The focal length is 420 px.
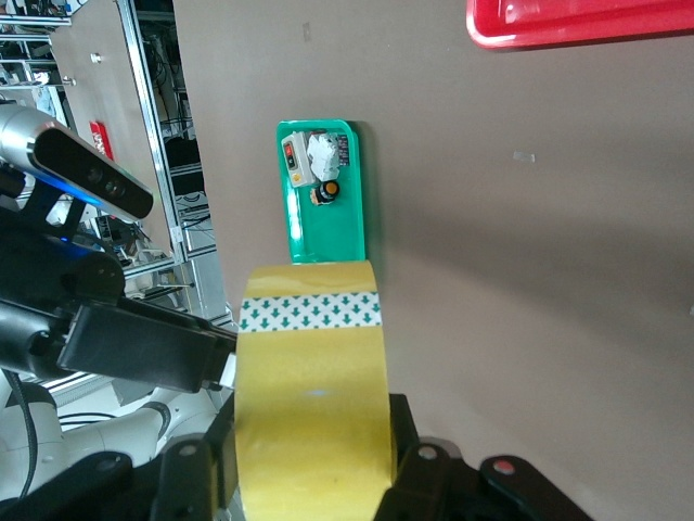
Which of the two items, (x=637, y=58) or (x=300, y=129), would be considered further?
(x=300, y=129)

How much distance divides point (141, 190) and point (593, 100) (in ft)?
1.403

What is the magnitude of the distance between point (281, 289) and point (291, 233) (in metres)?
0.808

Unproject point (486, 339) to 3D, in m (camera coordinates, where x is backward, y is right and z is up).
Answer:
(-0.626, 0.204, -0.115)

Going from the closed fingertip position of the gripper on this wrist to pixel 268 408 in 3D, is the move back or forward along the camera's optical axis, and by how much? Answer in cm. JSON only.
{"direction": "back", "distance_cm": 3.1}

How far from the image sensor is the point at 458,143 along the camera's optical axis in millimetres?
567

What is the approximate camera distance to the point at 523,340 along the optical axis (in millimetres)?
573

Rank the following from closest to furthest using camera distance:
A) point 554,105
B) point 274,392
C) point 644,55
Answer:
point 274,392 < point 644,55 < point 554,105

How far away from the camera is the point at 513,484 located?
99 millimetres

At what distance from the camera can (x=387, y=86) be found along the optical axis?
0.639 meters

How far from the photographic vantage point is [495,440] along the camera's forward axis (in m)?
0.671

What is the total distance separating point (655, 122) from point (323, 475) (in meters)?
0.435

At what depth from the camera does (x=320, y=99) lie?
2.571 feet

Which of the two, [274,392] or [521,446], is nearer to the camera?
[274,392]

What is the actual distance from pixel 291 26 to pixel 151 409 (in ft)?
2.558

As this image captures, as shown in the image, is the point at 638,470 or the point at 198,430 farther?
the point at 198,430

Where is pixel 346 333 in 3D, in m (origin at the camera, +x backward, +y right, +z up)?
(-0.141, -0.001, -0.024)

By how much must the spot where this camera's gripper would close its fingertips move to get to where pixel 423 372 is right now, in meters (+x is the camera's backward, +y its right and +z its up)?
(-0.604, 0.146, -0.143)

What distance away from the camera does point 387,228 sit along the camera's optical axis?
0.736 metres

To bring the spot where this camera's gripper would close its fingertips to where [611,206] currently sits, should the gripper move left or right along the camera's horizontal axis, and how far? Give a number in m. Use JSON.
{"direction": "right", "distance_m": 0.285}

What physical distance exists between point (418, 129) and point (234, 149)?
0.693 metres

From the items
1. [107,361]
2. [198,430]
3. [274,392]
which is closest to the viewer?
[274,392]

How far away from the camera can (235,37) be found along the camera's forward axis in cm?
97.7

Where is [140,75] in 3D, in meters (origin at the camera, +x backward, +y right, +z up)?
(-1.794, -0.903, 0.805)

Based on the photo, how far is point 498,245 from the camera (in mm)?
562

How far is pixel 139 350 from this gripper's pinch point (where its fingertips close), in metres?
0.087

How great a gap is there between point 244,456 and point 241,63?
3.390 ft
